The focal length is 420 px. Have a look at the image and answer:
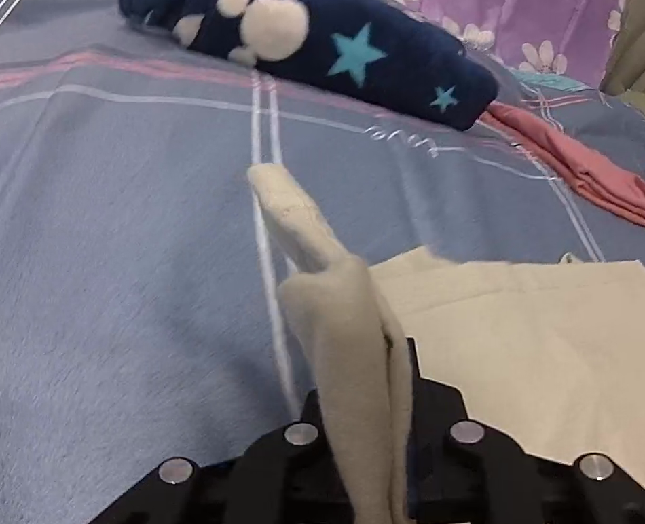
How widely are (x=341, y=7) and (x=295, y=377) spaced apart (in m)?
0.317

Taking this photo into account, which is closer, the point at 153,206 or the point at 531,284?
the point at 153,206

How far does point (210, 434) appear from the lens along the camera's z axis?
0.146m

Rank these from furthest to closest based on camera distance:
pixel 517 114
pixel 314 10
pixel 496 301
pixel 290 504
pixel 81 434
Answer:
pixel 517 114 > pixel 314 10 > pixel 496 301 > pixel 81 434 > pixel 290 504

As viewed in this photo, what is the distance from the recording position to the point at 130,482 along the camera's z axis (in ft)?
0.408

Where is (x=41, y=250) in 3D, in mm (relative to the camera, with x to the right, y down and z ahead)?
(-133, -4, 165)

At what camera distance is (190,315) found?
174mm

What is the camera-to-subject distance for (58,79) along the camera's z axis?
0.233 metres

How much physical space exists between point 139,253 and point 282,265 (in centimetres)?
7.0

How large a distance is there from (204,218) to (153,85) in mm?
128

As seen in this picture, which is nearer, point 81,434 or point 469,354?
point 81,434

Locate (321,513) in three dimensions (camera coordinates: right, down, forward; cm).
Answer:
(-0.2, 4.7, 6.9)

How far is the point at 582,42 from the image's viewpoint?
3.229 feet

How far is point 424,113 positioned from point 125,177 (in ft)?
0.906

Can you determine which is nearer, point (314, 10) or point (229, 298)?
point (229, 298)

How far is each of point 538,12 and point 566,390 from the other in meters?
1.136

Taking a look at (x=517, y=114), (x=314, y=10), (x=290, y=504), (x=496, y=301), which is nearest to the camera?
(x=290, y=504)

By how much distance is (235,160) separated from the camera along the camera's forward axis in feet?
0.782

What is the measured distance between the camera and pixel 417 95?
1.175 ft

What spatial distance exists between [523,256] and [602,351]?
96 millimetres

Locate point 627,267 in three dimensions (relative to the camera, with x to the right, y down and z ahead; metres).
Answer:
(0.295, 0.007, 0.332)

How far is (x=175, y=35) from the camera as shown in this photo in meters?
0.333

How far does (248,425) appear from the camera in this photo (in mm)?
153
